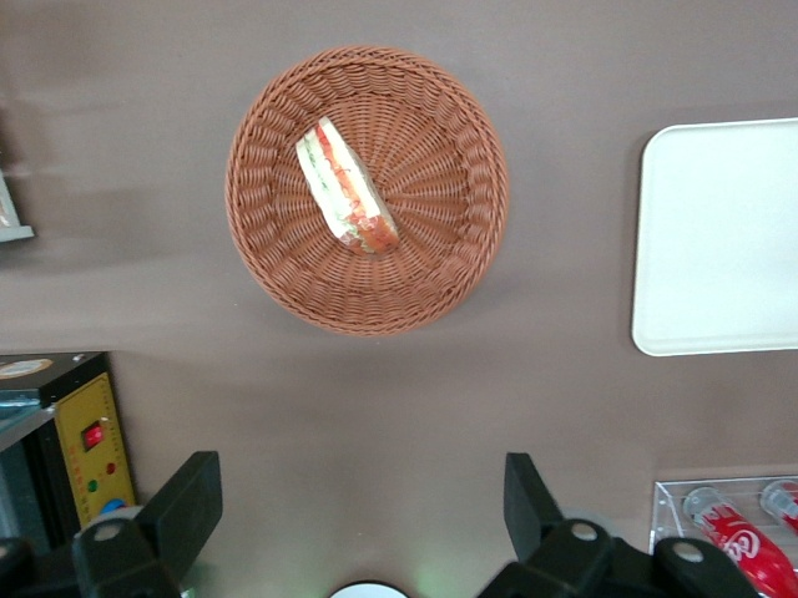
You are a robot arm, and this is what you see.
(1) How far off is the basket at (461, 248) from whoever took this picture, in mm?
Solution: Its depth is about 537 mm.
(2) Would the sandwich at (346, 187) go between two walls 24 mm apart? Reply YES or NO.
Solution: NO
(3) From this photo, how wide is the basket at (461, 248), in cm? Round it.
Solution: Probably around 29 cm.
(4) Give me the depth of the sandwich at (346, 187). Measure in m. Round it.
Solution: Around 0.45 m.
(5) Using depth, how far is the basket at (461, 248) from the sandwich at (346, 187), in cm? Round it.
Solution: Around 16 cm.
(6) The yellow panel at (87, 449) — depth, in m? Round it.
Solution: Estimated at 0.55 m.
